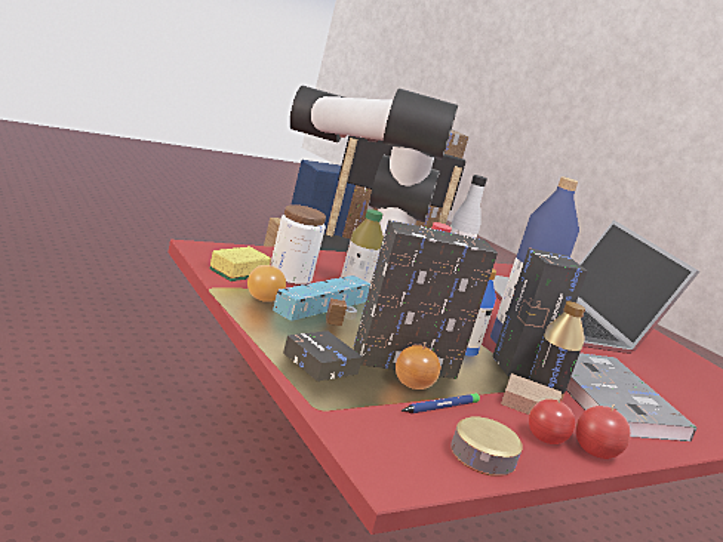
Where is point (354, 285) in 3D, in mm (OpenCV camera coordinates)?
(-11, 25, 1317)

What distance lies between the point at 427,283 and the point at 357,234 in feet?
1.000

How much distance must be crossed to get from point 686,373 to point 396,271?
713 mm

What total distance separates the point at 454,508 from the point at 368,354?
309 millimetres

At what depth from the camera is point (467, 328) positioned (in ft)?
3.665

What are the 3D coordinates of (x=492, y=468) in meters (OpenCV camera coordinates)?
(0.158, 0.238, 0.904)

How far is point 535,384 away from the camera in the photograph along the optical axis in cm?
114.0

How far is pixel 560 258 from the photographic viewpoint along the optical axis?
1.194 meters

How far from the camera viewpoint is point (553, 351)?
1130 mm

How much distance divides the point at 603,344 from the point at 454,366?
0.444m

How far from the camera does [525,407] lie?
3.580 ft

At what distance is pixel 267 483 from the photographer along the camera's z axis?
80.24 inches

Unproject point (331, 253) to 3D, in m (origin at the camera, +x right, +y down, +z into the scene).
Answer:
(-0.063, -0.036, 1.577)

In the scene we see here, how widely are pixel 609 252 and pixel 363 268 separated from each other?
625mm

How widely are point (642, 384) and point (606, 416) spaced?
288mm

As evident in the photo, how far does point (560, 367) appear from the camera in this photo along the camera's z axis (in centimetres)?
113.2

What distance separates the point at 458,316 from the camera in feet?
3.633

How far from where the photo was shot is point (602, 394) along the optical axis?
1.166 metres
